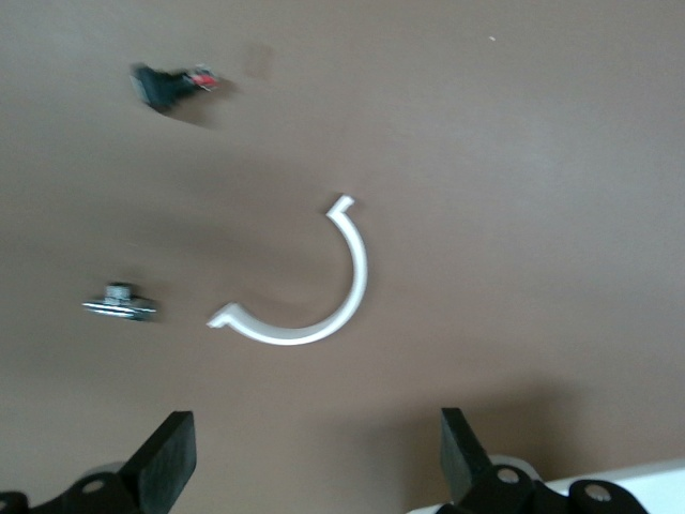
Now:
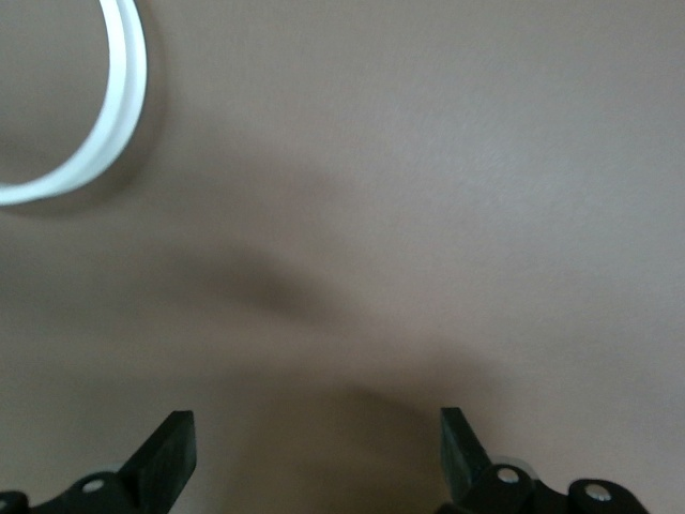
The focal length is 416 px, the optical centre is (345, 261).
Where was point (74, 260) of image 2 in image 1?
[329, 360]
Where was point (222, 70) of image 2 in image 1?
[401, 254]
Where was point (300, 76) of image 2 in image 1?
[443, 250]
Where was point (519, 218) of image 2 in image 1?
[574, 300]
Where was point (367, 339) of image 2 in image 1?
[494, 378]
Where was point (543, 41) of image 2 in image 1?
[573, 208]
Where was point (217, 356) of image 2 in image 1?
[410, 399]
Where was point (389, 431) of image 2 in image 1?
[513, 428]
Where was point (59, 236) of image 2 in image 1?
[321, 349]
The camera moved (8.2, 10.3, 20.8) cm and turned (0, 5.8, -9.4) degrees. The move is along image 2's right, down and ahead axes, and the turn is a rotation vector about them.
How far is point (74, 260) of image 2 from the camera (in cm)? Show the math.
Match in image 1: (329, 360)
Lens distortion: small
With the camera's turn undone = (329, 360) rotated by (0, -5.8, 9.4) degrees = (270, 354)
Disparity in x = 270 − 74 = 196 px
Pixels from centre = 270 − 345 = -75 px
Depth = (focal length × move right − pixels from centre × move ahead) / disparity = (416 × 8.2 − (-75) × 20.8) / 196 = (3411.2 − (-1560)) / 196 = 4971.2 / 196 = 25.4 cm
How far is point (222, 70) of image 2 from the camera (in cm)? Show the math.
Match in image 1: (401, 254)
Lens distortion: small
With the camera's turn undone = (401, 254) rotated by (0, -5.8, 9.4) degrees = (359, 260)
Disparity in y = 260 − 70 = 190 px
Pixels from centre = 260 − 261 = -1 px
Depth = (focal length × move down − pixels from centre × move ahead) / disparity = (416 × 10.3 − (-1) × 20.8) / 190 = (4284.8 − (-20.8)) / 190 = 4305.6 / 190 = 22.7 cm
